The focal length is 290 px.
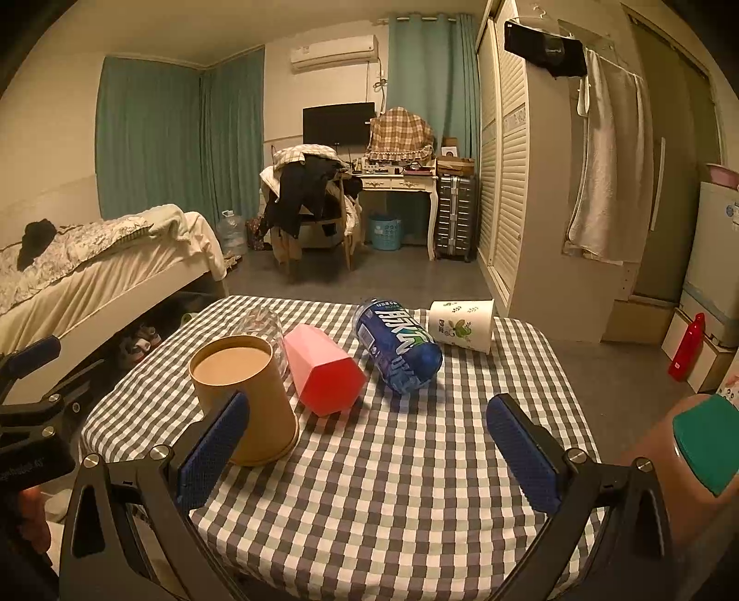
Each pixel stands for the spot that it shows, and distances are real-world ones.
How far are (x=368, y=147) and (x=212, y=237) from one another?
64.49 inches

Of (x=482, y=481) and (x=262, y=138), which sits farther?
(x=262, y=138)

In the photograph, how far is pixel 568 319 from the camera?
1.17 m

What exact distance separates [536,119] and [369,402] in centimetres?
123.0

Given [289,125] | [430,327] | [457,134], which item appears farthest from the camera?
[289,125]

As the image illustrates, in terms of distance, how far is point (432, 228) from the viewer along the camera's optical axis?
2234mm

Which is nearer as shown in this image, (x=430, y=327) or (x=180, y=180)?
(x=430, y=327)

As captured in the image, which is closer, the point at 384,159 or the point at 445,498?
the point at 445,498

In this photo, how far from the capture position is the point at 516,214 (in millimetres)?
1299

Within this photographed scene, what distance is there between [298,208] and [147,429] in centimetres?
154.9

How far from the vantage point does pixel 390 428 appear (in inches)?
9.92

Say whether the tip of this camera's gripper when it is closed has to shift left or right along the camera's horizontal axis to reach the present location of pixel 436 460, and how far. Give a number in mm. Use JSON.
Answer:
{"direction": "right", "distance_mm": 56}

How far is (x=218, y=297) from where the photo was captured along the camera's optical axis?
167.2 cm

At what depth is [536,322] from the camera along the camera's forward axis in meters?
1.23

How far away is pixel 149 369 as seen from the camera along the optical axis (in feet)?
0.99

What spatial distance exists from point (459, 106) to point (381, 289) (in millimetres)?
1902

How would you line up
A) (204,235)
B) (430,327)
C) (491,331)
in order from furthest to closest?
(204,235) → (430,327) → (491,331)

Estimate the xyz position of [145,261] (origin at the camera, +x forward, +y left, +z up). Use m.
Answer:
(1.020, 1.055, 0.231)

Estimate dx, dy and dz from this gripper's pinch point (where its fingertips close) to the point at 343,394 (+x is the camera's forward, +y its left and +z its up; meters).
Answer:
(0.137, 0.026, -0.044)

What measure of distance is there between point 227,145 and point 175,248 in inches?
96.32

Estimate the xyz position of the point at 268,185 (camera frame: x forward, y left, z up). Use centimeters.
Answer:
(165.2, 65.8, 81.5)

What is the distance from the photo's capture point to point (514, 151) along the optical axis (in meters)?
1.28

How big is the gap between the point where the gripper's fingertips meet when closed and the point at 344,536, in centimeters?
12.8

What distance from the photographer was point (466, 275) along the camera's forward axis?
2044mm

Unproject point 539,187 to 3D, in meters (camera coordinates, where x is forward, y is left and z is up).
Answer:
(0.950, -0.705, 0.513)

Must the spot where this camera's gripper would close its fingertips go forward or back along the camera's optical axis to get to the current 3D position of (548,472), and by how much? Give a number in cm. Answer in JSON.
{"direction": "back", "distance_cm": 7.2}

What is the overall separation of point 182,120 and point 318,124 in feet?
5.86
